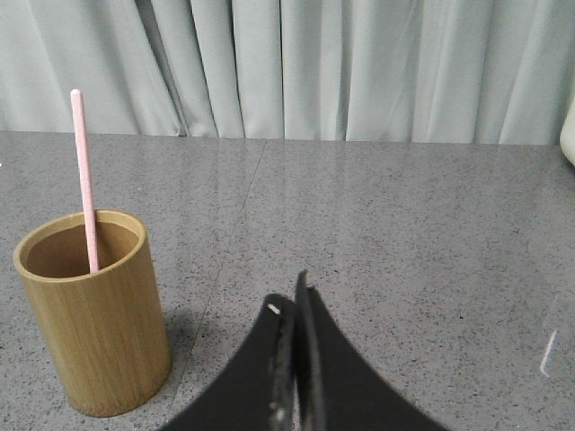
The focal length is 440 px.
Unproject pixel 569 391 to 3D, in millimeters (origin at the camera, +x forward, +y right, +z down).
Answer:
(342, 219, 143)

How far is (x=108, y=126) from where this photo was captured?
31.96 inches

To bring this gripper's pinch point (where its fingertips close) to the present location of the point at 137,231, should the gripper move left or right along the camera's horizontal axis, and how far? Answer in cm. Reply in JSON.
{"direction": "left", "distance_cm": 10.7}

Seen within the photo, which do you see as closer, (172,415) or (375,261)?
(172,415)

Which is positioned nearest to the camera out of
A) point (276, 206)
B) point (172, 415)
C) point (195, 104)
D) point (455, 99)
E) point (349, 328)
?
point (172, 415)

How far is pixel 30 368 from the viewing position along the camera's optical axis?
14.39 inches

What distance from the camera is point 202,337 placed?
15.45 inches

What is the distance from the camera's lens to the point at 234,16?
0.700 m

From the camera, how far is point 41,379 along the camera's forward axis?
1.168ft

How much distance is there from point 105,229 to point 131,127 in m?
0.521

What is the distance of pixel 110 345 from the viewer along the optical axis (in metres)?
0.296

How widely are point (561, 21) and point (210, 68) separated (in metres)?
0.531

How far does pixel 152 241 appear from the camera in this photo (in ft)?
1.706

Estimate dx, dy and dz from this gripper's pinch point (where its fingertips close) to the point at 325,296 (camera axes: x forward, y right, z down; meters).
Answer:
(0.319, 0.037, 0.058)

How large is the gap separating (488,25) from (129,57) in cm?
56.9

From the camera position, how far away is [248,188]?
2.069 ft

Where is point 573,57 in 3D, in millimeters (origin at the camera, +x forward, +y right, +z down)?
(670, 435, -223)

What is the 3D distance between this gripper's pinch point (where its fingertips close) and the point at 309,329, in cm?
2.6

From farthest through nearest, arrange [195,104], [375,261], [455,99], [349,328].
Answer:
[195,104]
[455,99]
[375,261]
[349,328]

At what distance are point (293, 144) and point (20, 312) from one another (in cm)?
48.1

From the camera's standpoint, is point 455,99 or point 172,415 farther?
point 455,99

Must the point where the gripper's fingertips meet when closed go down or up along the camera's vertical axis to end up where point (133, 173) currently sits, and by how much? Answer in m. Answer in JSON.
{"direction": "up", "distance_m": 0.080}

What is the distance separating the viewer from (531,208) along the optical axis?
22.58 inches

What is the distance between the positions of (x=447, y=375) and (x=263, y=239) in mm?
246

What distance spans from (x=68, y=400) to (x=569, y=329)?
1.386 ft

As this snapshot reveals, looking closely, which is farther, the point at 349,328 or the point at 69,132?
the point at 69,132

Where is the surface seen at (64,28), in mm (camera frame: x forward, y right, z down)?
(722, -357, -286)
